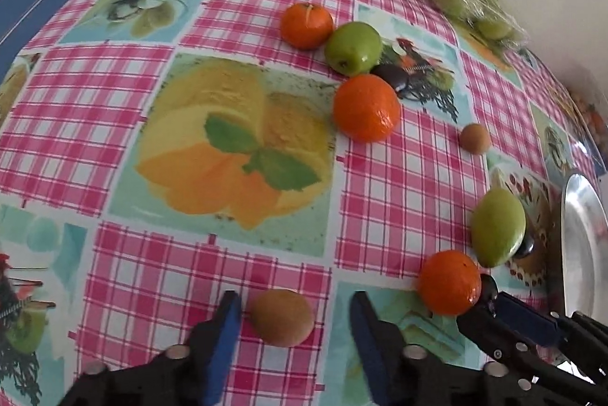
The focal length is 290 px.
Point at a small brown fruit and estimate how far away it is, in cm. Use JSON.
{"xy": [282, 318], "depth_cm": 11.4}
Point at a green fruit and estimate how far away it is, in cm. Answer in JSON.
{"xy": [499, 217], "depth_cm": 14.2}
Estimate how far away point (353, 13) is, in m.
0.203
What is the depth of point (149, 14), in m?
0.161
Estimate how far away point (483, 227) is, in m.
0.149
